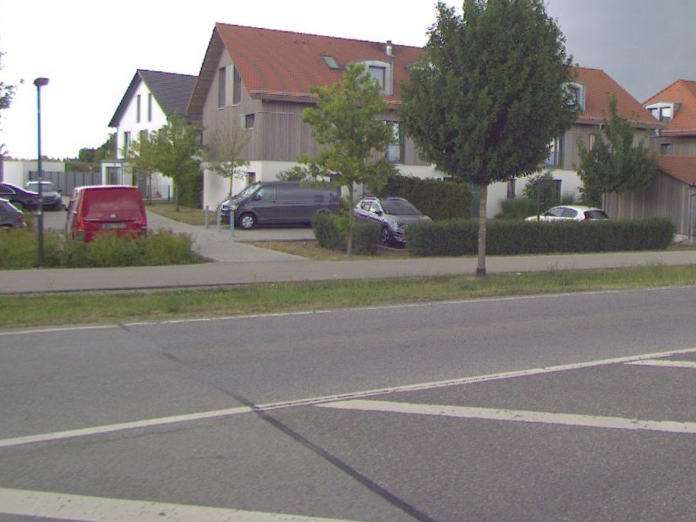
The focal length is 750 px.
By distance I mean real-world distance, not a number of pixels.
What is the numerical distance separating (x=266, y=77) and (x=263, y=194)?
307 inches

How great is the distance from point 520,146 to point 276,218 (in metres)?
18.5

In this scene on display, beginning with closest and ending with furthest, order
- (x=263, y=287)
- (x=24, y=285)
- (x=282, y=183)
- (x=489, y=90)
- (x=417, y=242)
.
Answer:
(x=263, y=287)
(x=24, y=285)
(x=489, y=90)
(x=417, y=242)
(x=282, y=183)

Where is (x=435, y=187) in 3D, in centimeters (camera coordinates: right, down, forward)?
(449, -364, 3784)

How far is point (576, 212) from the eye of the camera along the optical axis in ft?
94.7

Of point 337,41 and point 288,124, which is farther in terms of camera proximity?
point 337,41

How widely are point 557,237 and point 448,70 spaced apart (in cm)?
1130

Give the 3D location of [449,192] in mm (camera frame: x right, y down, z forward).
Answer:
(5299, -3423, 38370)

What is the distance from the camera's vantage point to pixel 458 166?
639 inches

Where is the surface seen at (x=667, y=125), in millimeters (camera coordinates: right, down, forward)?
(23765, -9616, 53545)

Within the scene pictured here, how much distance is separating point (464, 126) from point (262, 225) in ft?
51.5

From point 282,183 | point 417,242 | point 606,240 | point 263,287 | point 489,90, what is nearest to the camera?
point 263,287

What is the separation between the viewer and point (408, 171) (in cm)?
3729

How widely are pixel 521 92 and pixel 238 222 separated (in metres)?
18.0

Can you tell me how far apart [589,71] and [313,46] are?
2138cm

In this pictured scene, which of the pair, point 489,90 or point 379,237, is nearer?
point 489,90

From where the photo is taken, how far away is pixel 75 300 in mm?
11781

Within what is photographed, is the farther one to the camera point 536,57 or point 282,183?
point 282,183

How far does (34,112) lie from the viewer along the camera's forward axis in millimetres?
17280

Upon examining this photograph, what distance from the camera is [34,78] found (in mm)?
17347

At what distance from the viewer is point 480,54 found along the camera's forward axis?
1548cm

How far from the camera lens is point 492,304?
9907mm

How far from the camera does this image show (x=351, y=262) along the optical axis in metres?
18.7
